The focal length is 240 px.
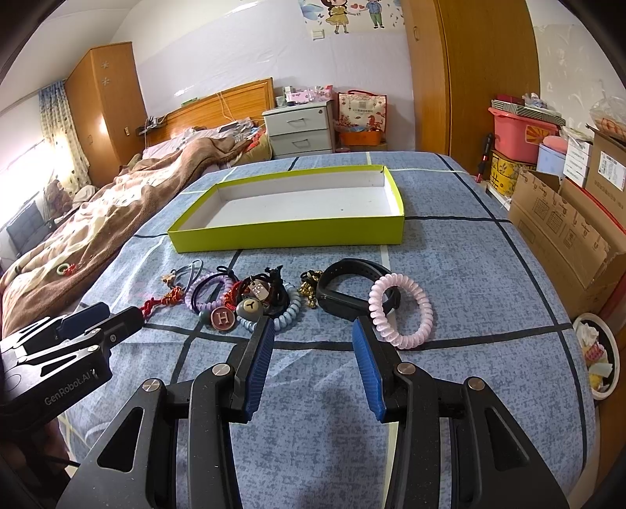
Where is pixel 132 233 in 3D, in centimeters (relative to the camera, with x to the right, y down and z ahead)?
(-51.1, -8.3, 54.5)

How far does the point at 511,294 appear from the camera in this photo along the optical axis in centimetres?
15.4

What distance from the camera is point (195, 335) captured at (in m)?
0.175

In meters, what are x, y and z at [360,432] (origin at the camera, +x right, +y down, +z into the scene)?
(0.027, 0.094, 0.108)

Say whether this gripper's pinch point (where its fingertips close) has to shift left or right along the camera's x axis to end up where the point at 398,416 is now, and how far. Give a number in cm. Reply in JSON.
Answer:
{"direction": "right", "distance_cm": 2.7}

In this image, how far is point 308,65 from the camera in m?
1.346

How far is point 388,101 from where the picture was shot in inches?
56.18

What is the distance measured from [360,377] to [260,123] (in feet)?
6.106

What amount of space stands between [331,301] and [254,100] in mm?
1883

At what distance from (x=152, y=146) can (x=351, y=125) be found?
1766 mm

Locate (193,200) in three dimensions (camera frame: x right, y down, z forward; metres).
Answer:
(-0.232, -0.124, 0.424)

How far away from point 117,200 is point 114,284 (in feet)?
3.397

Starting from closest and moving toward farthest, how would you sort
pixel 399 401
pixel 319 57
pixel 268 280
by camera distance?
pixel 399 401
pixel 268 280
pixel 319 57

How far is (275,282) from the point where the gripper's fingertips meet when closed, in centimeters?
6.7

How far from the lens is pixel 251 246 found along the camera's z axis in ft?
0.834

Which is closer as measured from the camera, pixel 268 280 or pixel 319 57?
pixel 268 280

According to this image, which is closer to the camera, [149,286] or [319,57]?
[149,286]

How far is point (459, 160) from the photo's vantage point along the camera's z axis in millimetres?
914

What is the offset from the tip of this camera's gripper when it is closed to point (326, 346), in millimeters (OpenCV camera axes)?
(9, 20, 26)

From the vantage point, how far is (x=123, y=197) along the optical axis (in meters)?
0.901

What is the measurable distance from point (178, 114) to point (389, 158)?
2151 mm

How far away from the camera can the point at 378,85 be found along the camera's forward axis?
4.463ft

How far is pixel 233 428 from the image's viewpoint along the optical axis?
0.379 feet

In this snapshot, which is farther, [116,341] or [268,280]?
[268,280]

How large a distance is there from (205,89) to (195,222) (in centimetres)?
203.8

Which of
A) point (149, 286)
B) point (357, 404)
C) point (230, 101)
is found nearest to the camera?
point (357, 404)

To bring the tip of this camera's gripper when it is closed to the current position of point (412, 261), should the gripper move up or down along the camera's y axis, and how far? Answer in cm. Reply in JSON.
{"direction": "up", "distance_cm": 3.8}
